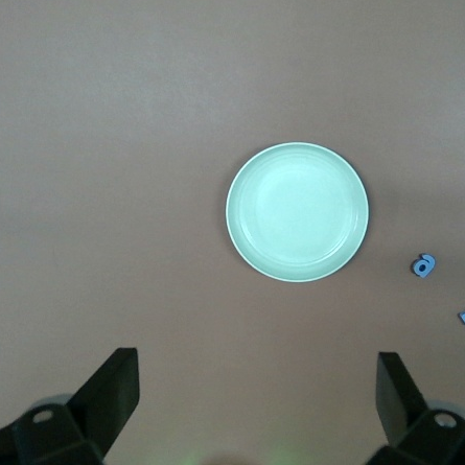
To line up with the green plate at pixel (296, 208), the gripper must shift right.
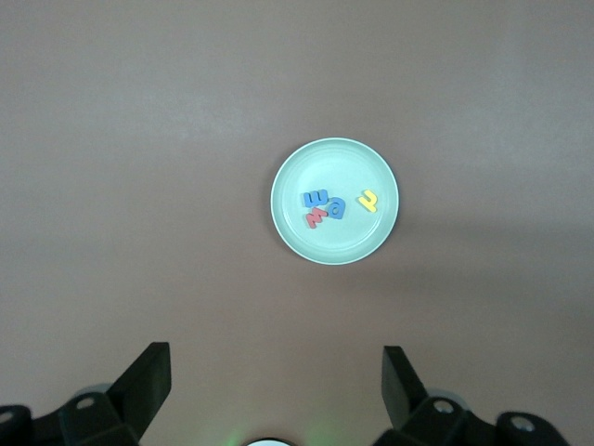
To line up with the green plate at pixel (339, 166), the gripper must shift right.
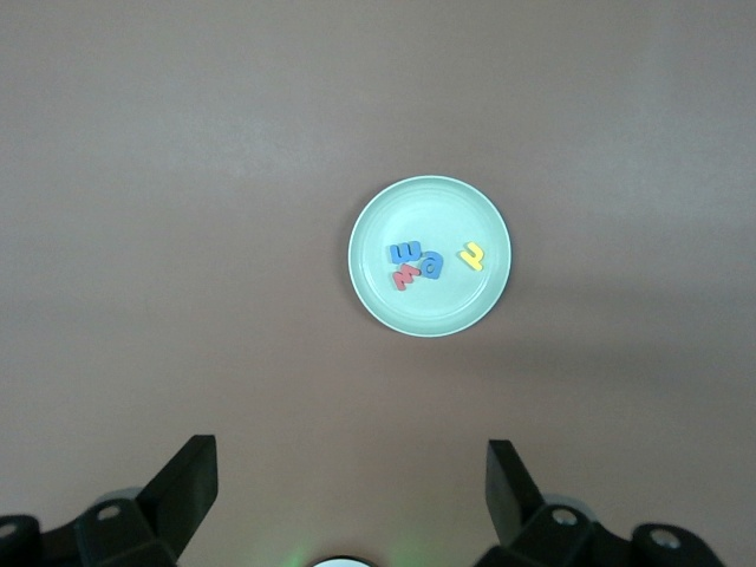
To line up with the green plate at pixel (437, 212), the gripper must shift right.
